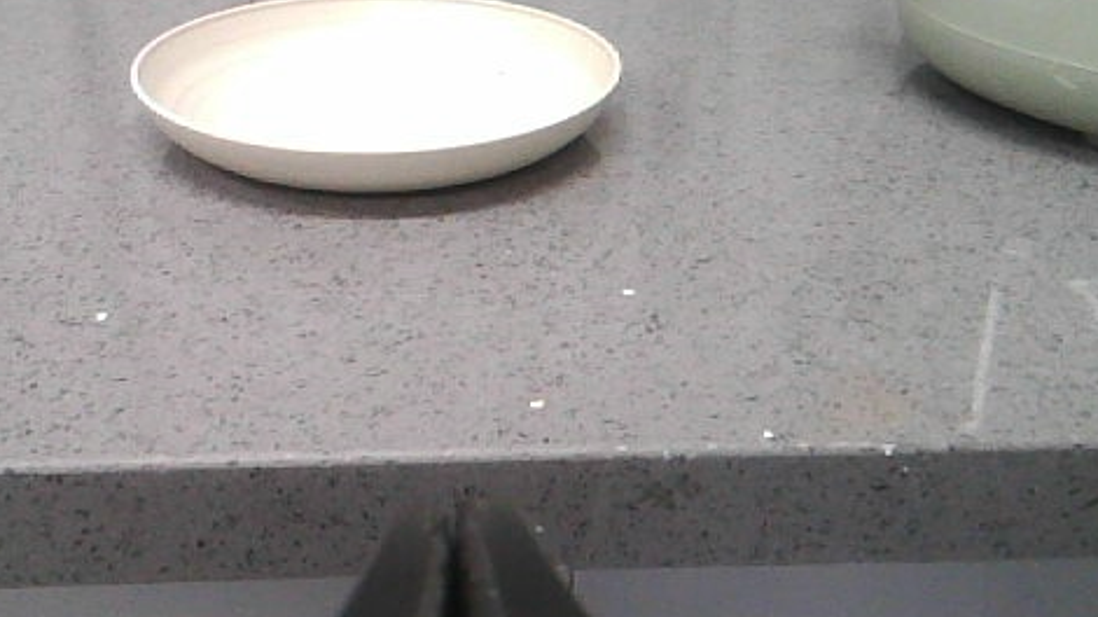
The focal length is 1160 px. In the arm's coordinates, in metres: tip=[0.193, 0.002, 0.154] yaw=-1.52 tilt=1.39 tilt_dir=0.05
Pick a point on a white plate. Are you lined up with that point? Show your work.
White plate: at (342, 92)
Going straight down, the gripper lands: below the image
Offset right in the image ≈ -0.035 m
Offset up in the image ≈ 0.387 m
Image right, in the arm's axes = (cos(yaw), sin(yaw)) = (cos(-1.52), sin(-1.52)) = (0.051, -0.999)
Image up, in the arm's axes = (-sin(yaw), cos(yaw)) = (0.999, 0.051)
Move = offset right * image right + offset up * image up = -0.035 * (0.051, -0.999) + 0.387 * (0.999, 0.051) = (0.385, 0.055) m
New position = tip + move = (0.193, 0.002) + (0.385, 0.055) = (0.578, 0.057) m
Length of the move = sqrt(0.385^2 + 0.055^2) = 0.389 m
Lined up (within 0.02 m)? 0.389 >= 0.02, so no
